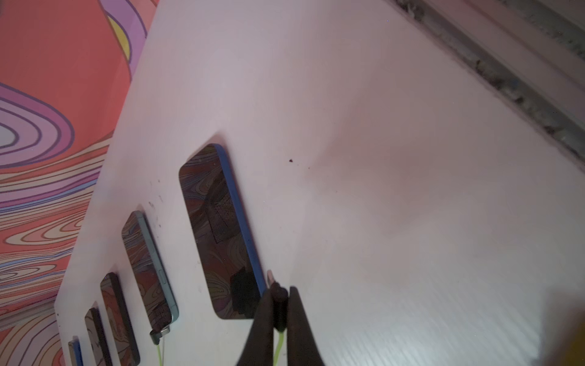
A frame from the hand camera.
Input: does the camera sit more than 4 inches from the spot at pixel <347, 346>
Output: Yep.
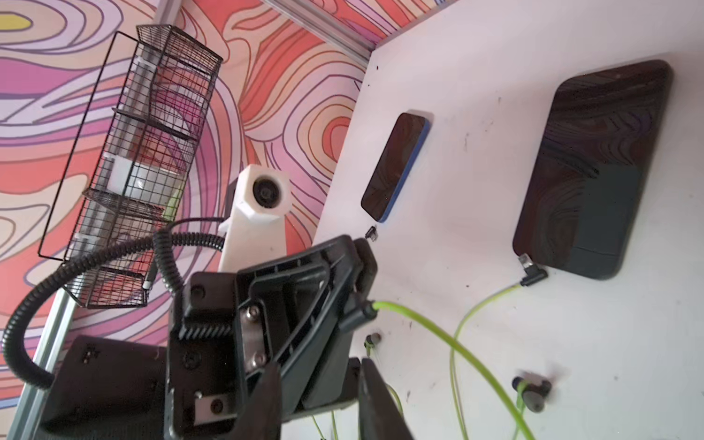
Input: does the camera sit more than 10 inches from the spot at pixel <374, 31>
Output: Yep.
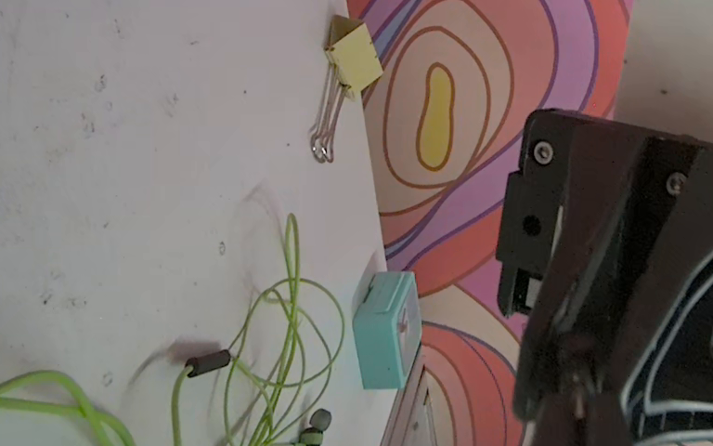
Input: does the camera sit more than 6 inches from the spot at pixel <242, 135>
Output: Yep.
